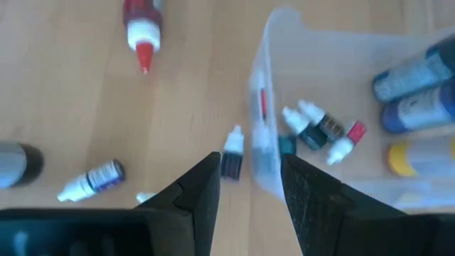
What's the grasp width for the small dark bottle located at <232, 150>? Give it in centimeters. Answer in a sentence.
The estimated width of the small dark bottle located at <232, 150> is 1.7 cm.
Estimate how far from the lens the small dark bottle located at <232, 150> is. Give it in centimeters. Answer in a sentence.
From the viewpoint of this photo, the small dark bottle located at <232, 150> is 19.8 cm away.
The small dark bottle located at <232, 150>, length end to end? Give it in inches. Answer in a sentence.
The actual length of the small dark bottle located at <232, 150> is close to 1.9 in.
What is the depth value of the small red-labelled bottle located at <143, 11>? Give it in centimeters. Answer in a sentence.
Relative to the camera, the small red-labelled bottle located at <143, 11> sits at a depth of 19.3 cm.
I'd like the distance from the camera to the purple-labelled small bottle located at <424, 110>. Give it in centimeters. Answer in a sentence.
The purple-labelled small bottle located at <424, 110> has a depth from the camera of 20.1 cm.
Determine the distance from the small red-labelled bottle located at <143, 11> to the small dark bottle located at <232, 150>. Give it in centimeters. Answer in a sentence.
The vector from the small red-labelled bottle located at <143, 11> to the small dark bottle located at <232, 150> has a length of 14.0 cm.
